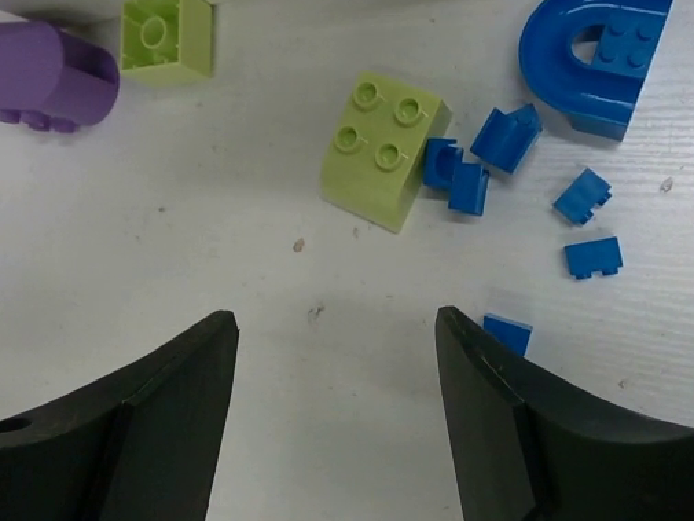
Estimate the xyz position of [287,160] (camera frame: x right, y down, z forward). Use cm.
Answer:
(-2.4, -4.0, 21.7)

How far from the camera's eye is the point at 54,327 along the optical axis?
0.870 ft

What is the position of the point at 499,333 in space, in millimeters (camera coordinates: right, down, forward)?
(51, 24, 180)

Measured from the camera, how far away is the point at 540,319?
181mm

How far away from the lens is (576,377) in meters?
0.18

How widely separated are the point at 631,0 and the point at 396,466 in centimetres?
17.4

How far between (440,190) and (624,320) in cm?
7.4

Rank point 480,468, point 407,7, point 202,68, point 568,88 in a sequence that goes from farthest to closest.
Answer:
point 202,68
point 407,7
point 568,88
point 480,468

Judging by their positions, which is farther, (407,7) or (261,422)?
(261,422)

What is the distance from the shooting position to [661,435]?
0.201ft

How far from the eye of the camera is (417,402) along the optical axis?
7.75 inches

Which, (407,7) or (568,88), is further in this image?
(407,7)

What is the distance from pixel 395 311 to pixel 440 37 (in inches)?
3.97

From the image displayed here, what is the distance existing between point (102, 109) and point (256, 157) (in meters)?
0.09

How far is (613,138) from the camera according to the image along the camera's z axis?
0.560 feet

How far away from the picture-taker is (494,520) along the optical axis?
90mm

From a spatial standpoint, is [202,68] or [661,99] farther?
[202,68]

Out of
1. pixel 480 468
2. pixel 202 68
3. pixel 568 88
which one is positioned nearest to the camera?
pixel 480 468

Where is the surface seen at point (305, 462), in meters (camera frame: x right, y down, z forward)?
(-0.016, 0.079, 0.214)

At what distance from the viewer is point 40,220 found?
0.27 metres

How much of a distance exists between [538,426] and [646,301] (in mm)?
122

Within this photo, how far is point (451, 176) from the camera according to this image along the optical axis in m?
0.18

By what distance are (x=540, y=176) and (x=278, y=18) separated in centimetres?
12.3
